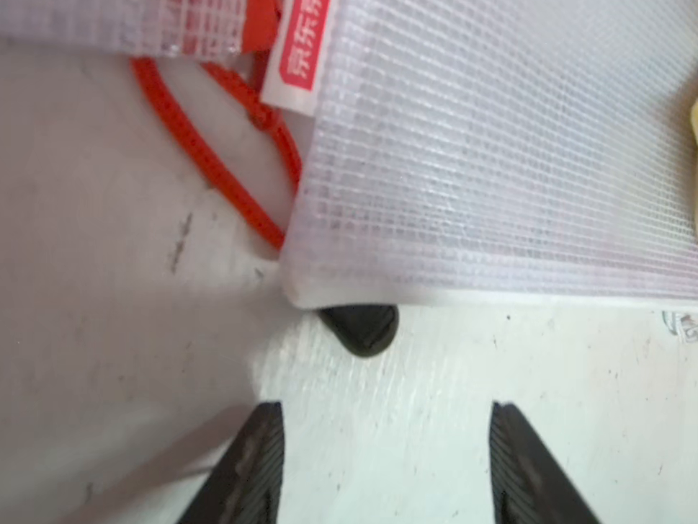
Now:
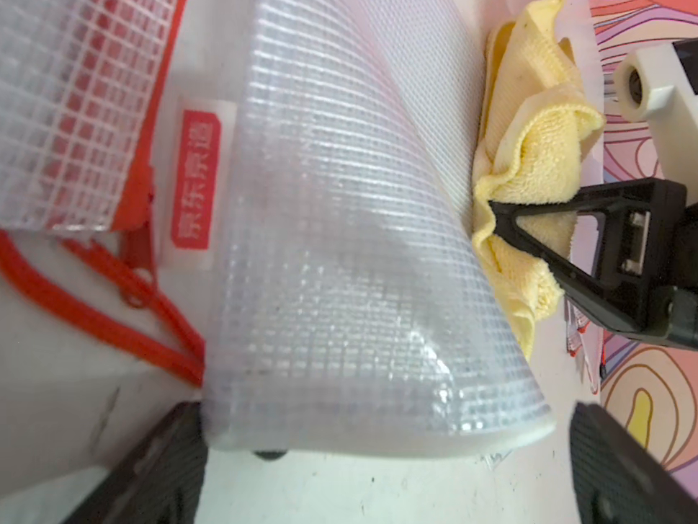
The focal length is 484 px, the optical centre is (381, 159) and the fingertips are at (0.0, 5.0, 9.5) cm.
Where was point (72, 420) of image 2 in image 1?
[145, 240]
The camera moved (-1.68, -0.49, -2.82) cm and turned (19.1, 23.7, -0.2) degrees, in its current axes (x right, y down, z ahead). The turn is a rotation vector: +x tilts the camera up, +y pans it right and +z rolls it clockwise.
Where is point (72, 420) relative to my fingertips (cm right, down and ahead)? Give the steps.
Same point in image 1: (145, 240)
Lens distortion: small
Without the rotation = (145, 240) rotated by (-19.1, -23.7, 0.2) degrees = (-271, 505)
Disparity in x = -271 - 72 = -343 px
Pixels from centre = -271 - 381 = -652 px
Depth = (focal length * move right - pixels from centre * move ahead) / disparity = (484 * (-1.68) - (-652) * (-2.82)) / (-343) = (-813.12 - 1838.64) / (-343) = -2651.76 / (-343) = 7.7 cm
Right of the camera ≈ -5.0 cm
Down from the camera ≈ 3.9 cm
Offset = (right, down, depth) - fingertips = (-5.0, 3.9, 7.7) - (0.0, 5.0, 9.5) = (-5.0, -1.1, -1.8) cm
Would the fingertips close on that exact spot? no
